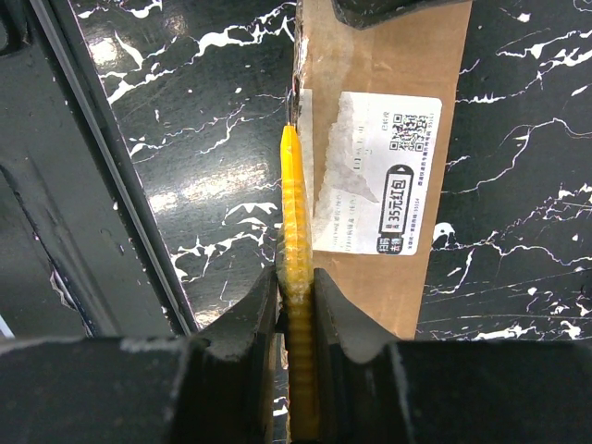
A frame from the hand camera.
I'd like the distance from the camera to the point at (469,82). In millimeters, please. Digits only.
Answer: 225
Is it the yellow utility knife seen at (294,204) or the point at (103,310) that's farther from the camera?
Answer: point at (103,310)
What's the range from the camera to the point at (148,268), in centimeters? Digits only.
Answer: 26.6
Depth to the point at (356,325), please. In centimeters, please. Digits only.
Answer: 8.5
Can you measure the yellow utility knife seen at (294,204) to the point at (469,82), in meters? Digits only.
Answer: 0.167
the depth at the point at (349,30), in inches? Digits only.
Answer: 5.8
